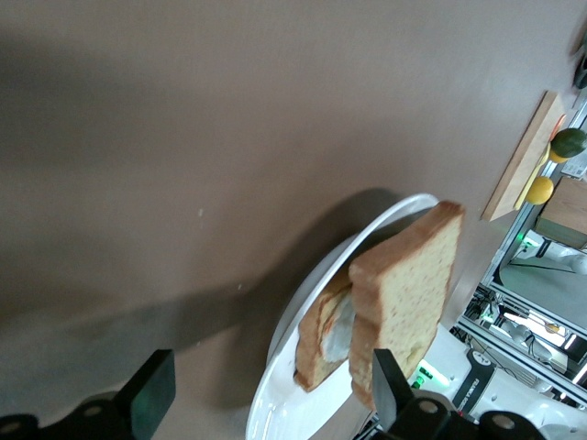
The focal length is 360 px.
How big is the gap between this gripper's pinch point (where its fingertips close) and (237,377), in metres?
0.075

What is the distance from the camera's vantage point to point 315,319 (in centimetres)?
23.3

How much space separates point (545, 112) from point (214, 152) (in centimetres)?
65.6

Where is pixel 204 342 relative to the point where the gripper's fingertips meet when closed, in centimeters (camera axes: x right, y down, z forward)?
(-3.7, -0.2, 1.6)

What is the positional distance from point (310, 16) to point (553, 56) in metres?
0.526

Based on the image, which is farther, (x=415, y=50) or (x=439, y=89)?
(x=439, y=89)

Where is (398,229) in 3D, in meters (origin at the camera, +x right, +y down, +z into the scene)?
(0.075, 0.004, 0.261)

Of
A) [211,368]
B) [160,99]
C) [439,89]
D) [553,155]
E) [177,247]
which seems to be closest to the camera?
[160,99]

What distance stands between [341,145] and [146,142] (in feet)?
0.364

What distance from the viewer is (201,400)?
205 millimetres

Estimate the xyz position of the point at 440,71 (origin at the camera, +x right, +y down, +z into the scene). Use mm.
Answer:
(100, -105, 244)

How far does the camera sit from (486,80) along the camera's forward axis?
0.323m

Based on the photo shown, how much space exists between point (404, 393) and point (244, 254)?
0.093 meters

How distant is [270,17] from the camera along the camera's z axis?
4.82 inches

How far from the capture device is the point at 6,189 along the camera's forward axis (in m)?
0.088

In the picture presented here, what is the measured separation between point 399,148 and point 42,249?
21.7 centimetres

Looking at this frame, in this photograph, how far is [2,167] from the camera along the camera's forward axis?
0.085 meters

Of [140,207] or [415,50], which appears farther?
[415,50]

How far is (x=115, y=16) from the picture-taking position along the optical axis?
0.088m

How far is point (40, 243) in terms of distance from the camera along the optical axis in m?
0.099

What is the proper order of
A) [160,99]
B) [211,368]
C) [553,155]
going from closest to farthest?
[160,99]
[211,368]
[553,155]

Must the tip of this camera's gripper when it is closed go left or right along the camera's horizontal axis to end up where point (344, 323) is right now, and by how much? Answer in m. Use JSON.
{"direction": "right", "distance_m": 0.044}

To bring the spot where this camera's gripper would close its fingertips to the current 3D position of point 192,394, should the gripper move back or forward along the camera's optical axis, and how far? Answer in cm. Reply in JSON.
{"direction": "forward", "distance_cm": 3.0}

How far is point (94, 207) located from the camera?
0.349ft

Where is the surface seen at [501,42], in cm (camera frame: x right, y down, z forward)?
(17.9, -15.8, 30.7)

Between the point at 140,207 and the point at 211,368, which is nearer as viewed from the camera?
the point at 140,207

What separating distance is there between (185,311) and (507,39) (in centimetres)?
35.2
